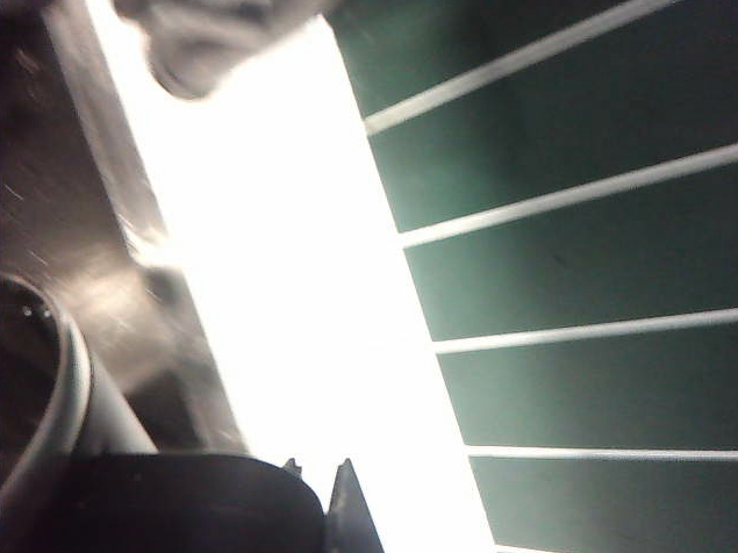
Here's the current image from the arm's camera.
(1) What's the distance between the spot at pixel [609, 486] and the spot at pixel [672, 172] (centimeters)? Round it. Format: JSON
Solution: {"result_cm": 19}
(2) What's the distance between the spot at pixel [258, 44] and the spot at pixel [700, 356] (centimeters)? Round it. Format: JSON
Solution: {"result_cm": 28}
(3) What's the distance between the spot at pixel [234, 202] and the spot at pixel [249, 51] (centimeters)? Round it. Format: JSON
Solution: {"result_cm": 9}
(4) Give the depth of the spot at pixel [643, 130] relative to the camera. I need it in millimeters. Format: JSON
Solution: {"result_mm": 257}
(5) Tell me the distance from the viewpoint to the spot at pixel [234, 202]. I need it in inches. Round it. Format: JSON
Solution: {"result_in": 13}
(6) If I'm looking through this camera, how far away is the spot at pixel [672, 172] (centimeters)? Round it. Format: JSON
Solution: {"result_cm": 26}
